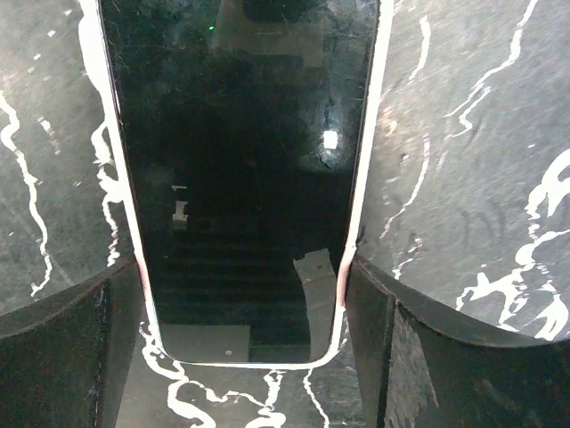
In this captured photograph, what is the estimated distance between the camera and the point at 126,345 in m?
0.119

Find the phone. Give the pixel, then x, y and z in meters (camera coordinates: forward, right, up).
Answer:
(240, 134), at (0.112, -0.013, 0.023)

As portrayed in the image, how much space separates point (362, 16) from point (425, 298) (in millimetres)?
74

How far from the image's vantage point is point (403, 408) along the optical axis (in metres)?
0.087

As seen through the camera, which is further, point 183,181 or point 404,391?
point 183,181

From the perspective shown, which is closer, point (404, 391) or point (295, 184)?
point (404, 391)

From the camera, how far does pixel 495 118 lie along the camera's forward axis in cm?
12.3

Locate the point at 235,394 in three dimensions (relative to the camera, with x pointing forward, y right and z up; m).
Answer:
(0.200, -0.026, -0.095)

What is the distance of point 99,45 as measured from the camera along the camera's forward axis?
4.07 inches

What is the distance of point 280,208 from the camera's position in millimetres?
123

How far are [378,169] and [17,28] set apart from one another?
0.115 meters

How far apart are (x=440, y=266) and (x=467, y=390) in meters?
0.100

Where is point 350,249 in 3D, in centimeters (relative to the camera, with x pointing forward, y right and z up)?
(13.2, 2.2, -1.2)

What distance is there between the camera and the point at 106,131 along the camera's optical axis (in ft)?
0.393

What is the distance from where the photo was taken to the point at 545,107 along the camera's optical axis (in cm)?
12.2

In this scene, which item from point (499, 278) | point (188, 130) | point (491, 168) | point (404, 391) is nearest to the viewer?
point (404, 391)

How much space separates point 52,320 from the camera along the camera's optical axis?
0.262ft

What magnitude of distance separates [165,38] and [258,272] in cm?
7.8
